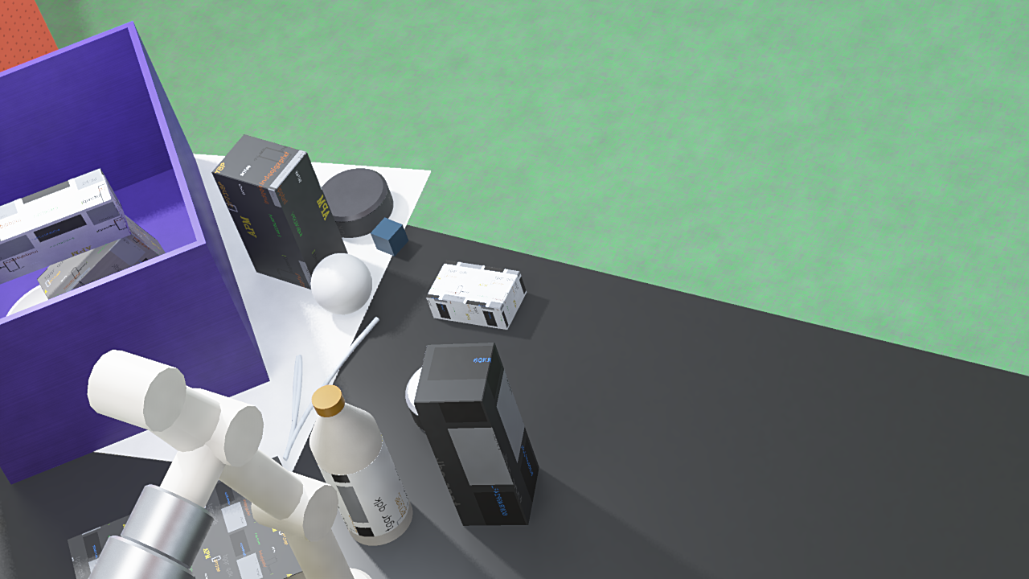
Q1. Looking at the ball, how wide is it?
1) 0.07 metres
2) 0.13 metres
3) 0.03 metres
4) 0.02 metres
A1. 1

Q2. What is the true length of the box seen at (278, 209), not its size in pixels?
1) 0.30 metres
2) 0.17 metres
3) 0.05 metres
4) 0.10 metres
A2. 2

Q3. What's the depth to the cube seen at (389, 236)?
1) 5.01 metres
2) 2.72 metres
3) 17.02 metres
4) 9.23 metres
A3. 2

